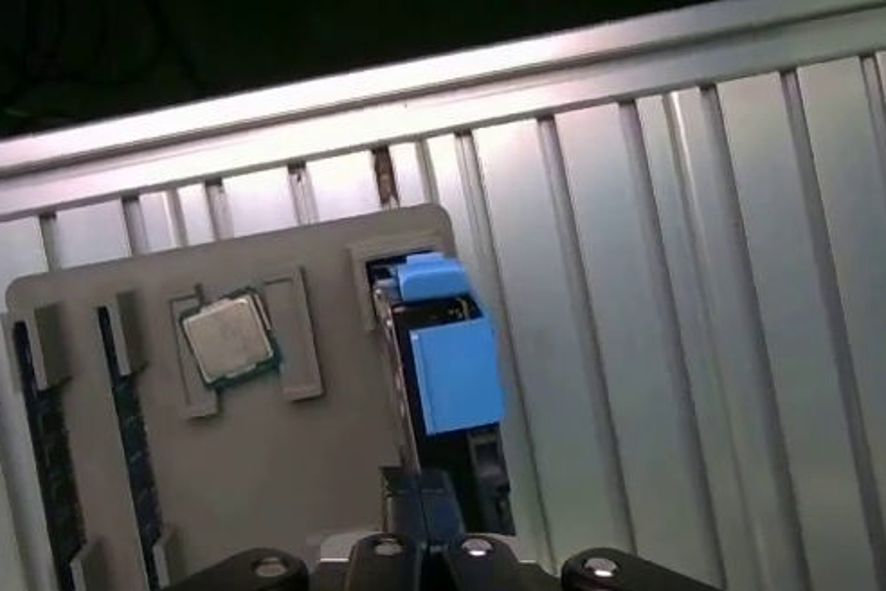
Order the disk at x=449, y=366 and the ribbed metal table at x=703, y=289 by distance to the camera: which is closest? The disk.
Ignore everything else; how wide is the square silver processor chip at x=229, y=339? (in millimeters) Somewhere near 37 mm.
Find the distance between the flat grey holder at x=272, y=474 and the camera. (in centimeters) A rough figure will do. 33 cm or so.
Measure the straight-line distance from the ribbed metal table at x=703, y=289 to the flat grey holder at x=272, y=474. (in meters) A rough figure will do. roughly 0.22 m
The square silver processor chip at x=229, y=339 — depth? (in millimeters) About 315 mm from the camera.
